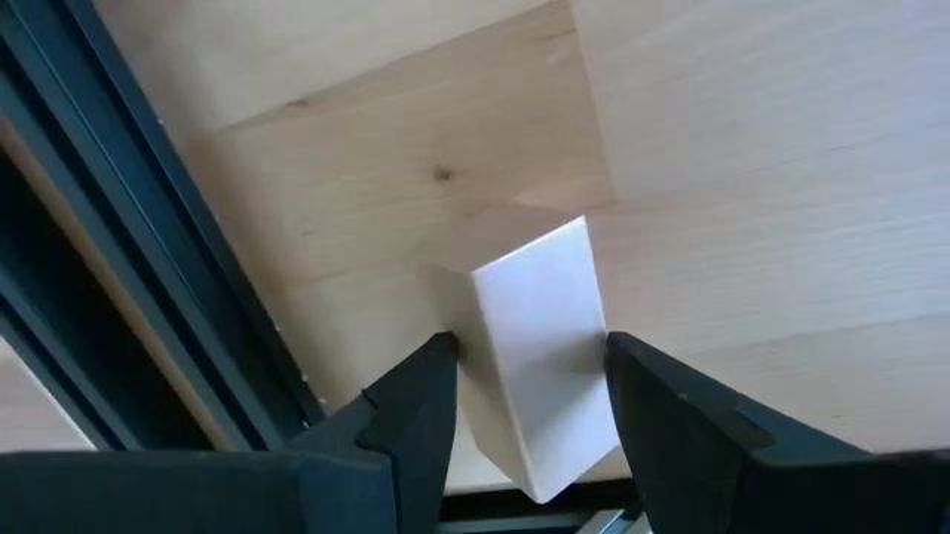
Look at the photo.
Report the horizontal and vertical correction that brings the gripper in line with the pale tan rectangular wooden block seen at (509, 272). (Unit: inches)

0.2 inches to the left, 0.9 inches up

